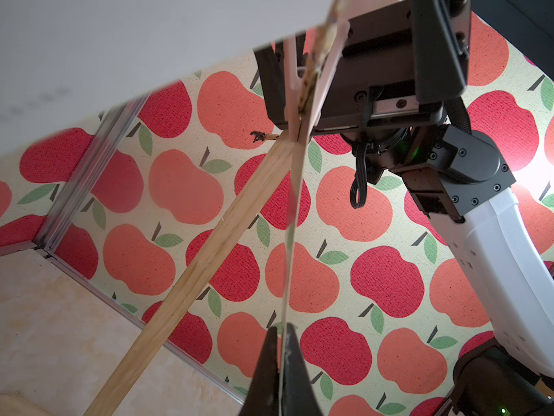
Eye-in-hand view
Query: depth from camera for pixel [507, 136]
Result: 0.514 m
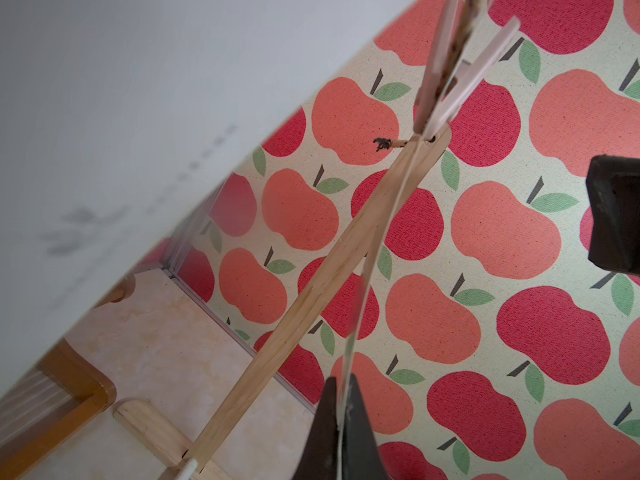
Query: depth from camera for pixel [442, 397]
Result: 0.519 m
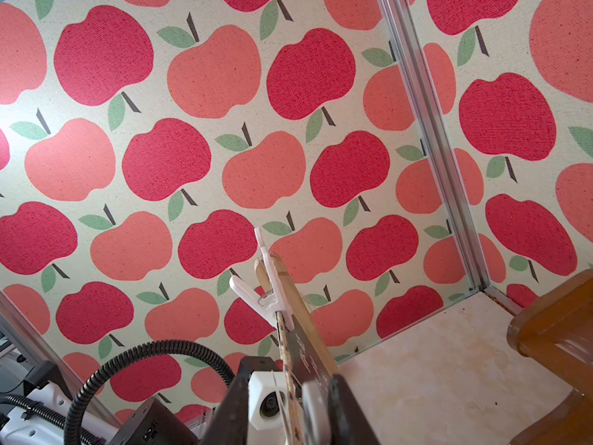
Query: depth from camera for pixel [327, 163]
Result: 0.670 m
